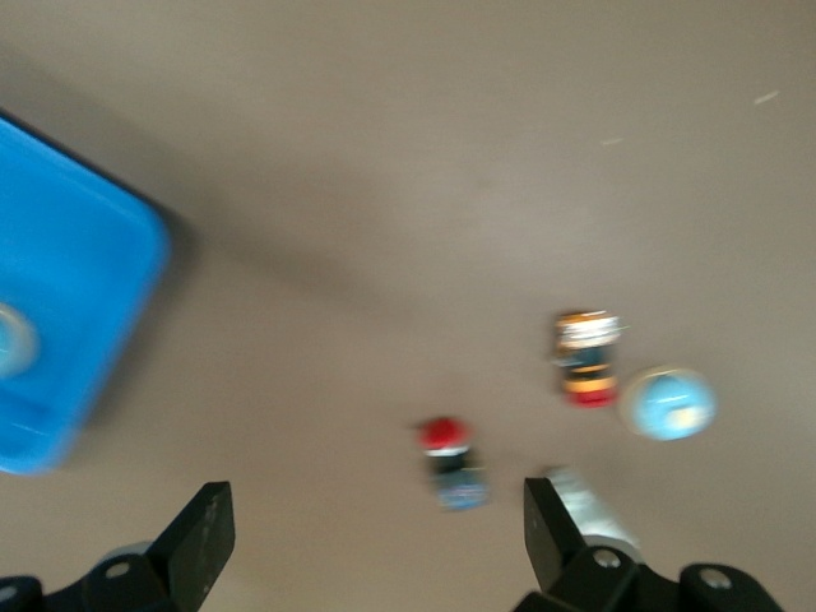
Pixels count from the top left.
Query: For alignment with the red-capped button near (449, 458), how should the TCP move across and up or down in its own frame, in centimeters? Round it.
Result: The in-plane displacement from the gripper axis to the red-capped button near (449, 458) amounts to 5 centimetres right and 11 centimetres down.
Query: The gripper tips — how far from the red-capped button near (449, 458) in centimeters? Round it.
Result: The red-capped button near (449, 458) lies roughly 29 centimetres from the fingertips.
